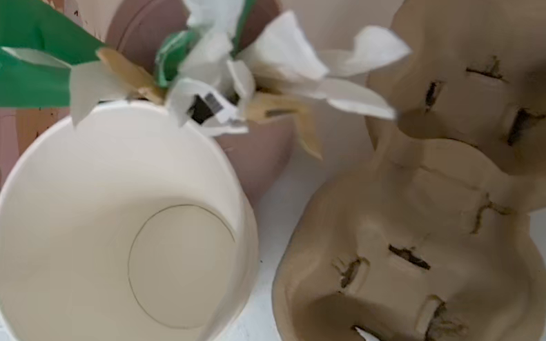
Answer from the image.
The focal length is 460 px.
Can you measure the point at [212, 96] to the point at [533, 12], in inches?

8.9 in

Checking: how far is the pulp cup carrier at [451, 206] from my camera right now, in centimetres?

24.2 cm

